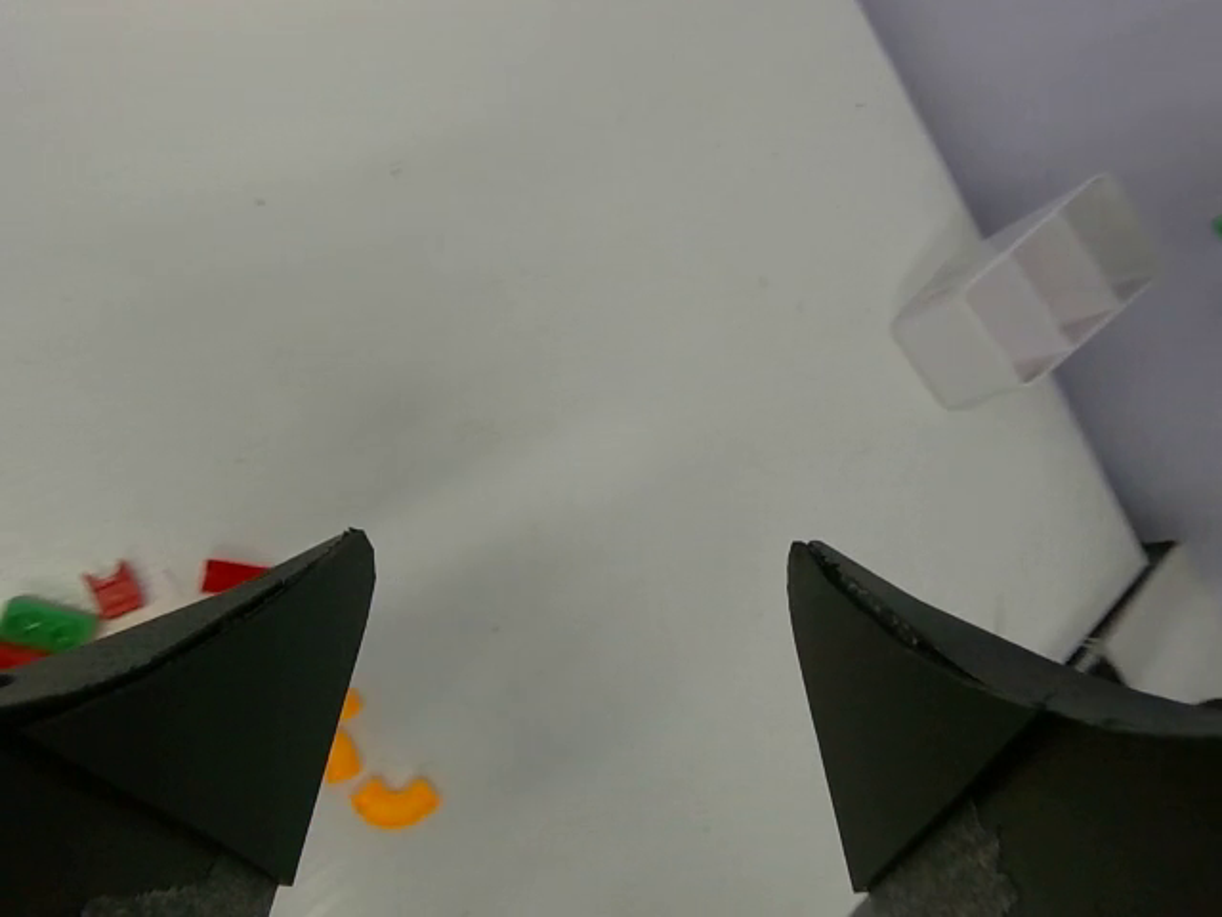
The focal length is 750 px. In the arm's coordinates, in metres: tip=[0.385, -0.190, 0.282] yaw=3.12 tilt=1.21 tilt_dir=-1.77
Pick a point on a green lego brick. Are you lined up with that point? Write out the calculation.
Green lego brick: pixel (35, 621)
Spot straight below the gripper: (376, 632)
Error right in the picture ~ -0.141 m
Error up in the picture ~ -0.004 m
Picture right, in the arm's axes = (cos(yaw), sin(yaw)) = (cos(3.12), sin(3.12)) = (-1.000, 0.022)
Picture up, in the arm's axes = (-sin(yaw), cos(yaw)) = (-0.022, -1.000)
Move = error right * picture right + error up * picture up = -0.141 * (-1.000, 0.022) + (-0.004) * (-0.022, -1.000) = (0.141, 0.001) m
Target = tip + move = (0.385, -0.190) + (0.141, 0.001) = (0.526, -0.189) m
Distance to move = sqrt(0.141**2 + 0.001**2) = 0.141 m
Lined up (within 0.02 m)? 0.141 >= 0.02, so no
